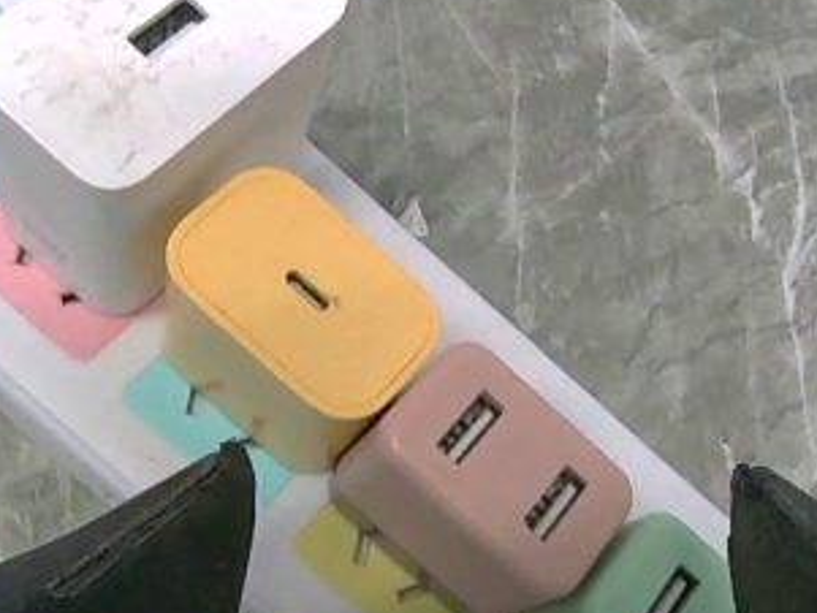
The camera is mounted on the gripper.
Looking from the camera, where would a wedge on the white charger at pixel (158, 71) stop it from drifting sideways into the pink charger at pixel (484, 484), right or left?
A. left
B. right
B

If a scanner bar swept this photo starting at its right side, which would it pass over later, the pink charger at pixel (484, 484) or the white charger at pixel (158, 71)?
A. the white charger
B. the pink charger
A

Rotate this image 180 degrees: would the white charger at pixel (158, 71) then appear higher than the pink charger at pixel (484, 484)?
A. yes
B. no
B

